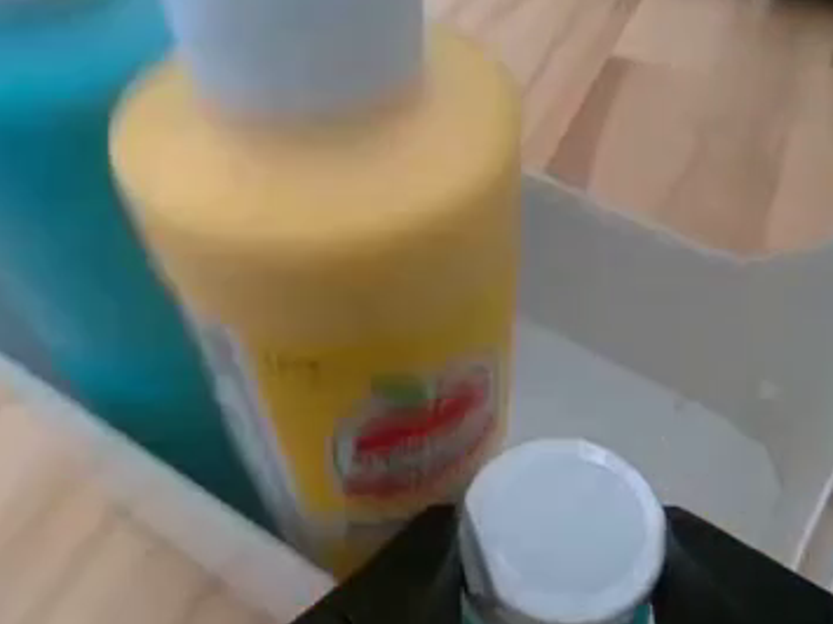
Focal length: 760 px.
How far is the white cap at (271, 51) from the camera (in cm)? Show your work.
True size ≈ 2.5 cm
Endpoints: (179, 51), (423, 51)
Size in the image = 423 − 179 = 244 px
Depth = focal length × true size / size in the image = 760 × 2.5 / 244 = 7.8 cm
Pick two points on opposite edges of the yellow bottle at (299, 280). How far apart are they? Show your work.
True size ≈ 4.3 cm
Endpoints: (170, 280), (515, 280)
Size in the image = 515 − 170 = 345 px
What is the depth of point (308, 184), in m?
0.080
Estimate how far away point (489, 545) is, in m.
0.094
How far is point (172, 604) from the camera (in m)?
0.197
